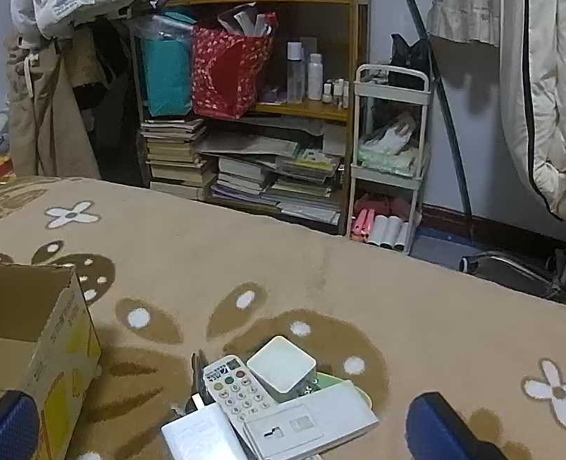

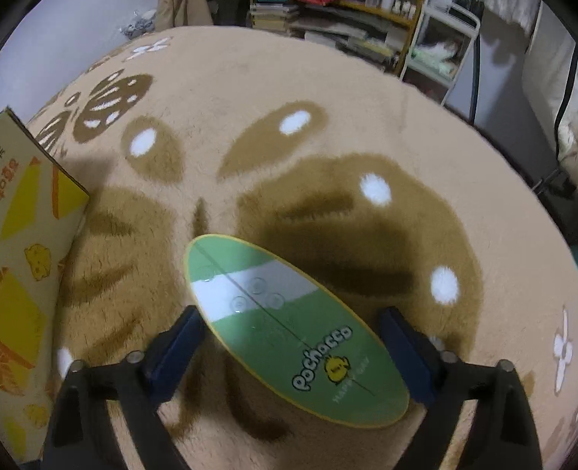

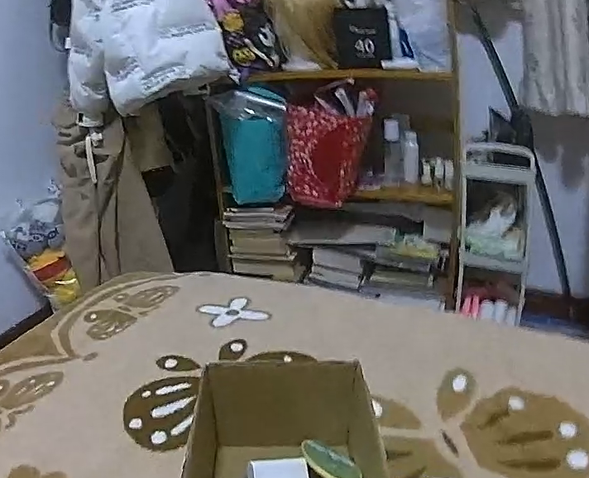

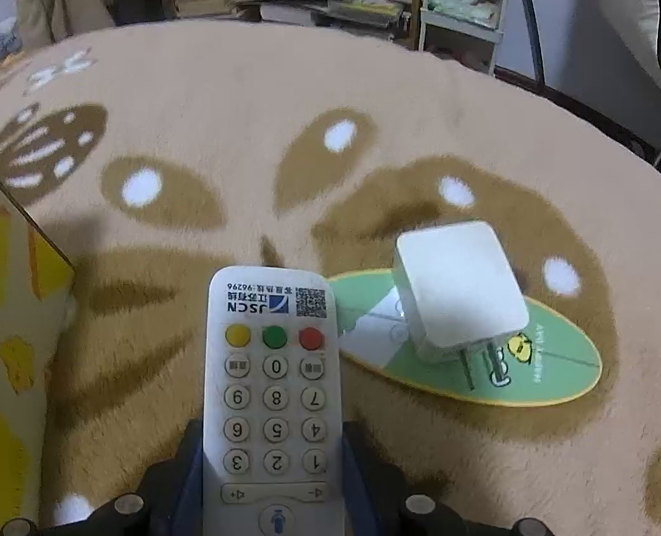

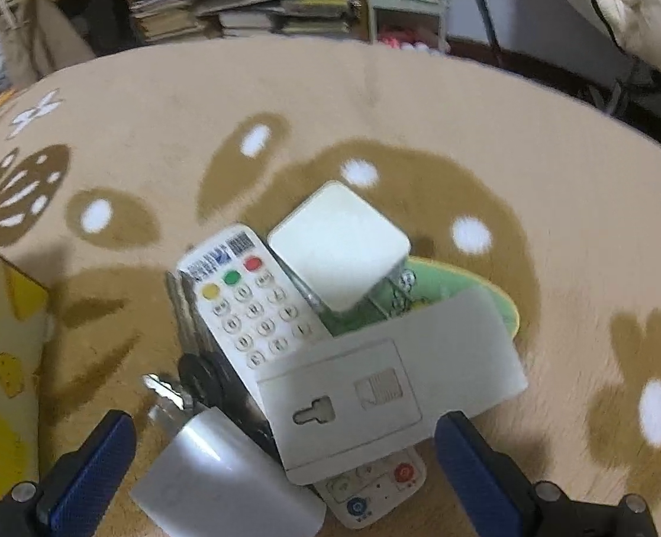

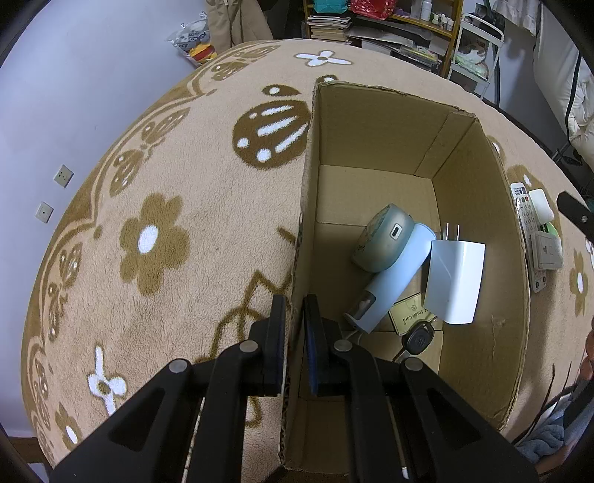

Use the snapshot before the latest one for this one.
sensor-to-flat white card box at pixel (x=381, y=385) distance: 12.5 cm.
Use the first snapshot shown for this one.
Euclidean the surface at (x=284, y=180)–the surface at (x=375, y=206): 28.6 cm.
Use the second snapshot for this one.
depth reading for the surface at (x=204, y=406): 8.6 cm.
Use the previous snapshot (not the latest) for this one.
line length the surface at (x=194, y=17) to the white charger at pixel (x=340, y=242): 104.2 cm.
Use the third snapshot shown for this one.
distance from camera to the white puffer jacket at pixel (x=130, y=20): 103.7 cm.
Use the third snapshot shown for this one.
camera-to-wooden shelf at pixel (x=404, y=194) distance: 132.8 cm.
